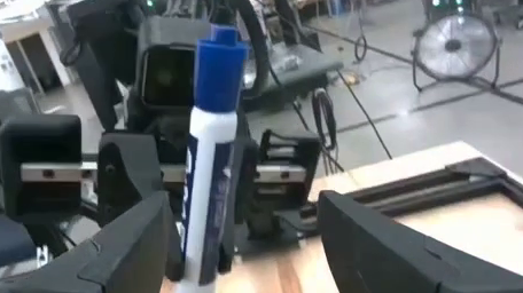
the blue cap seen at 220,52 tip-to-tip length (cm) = 3
